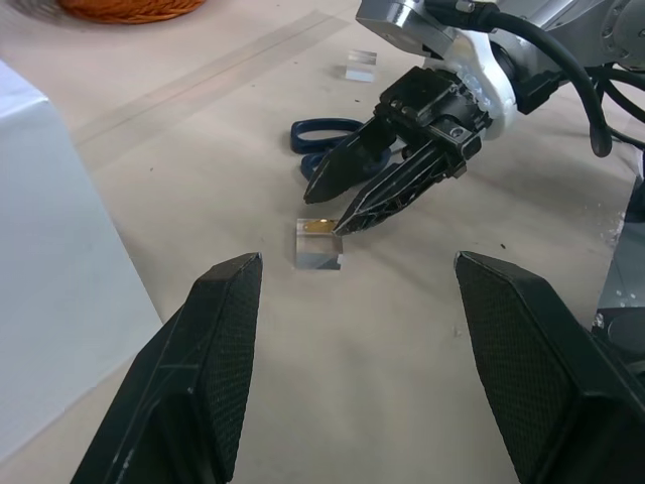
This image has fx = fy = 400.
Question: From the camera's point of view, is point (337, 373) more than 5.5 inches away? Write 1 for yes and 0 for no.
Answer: 1

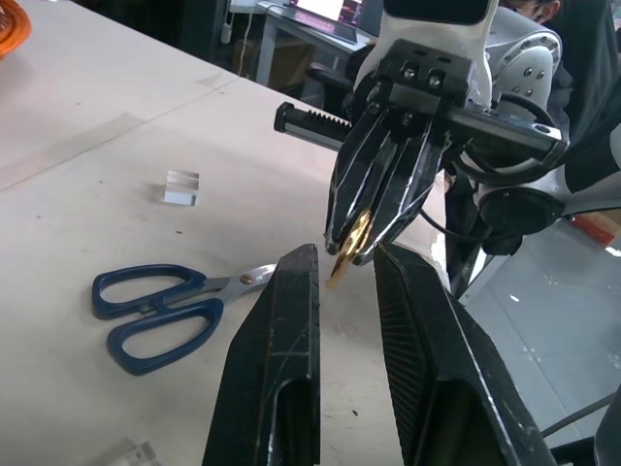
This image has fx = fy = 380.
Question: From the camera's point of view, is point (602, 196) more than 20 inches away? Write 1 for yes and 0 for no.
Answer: 0

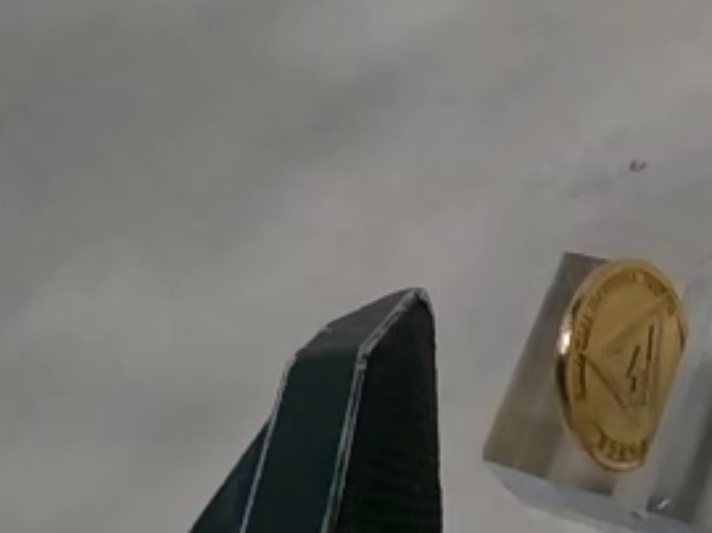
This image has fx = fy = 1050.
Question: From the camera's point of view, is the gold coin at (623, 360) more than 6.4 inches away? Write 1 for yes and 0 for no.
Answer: 0

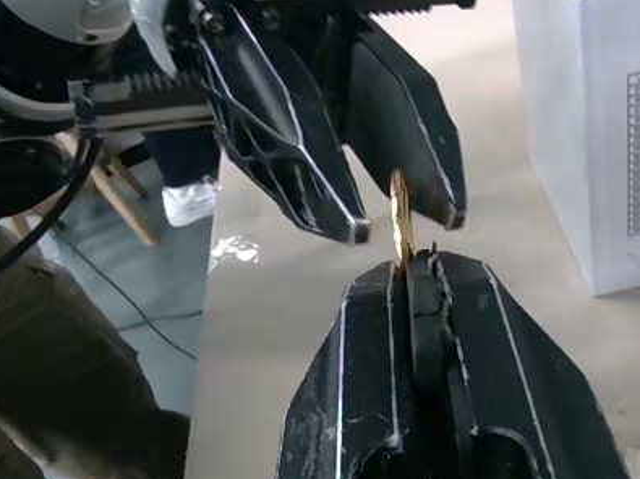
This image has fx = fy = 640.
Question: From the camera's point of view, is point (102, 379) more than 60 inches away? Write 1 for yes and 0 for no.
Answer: 0

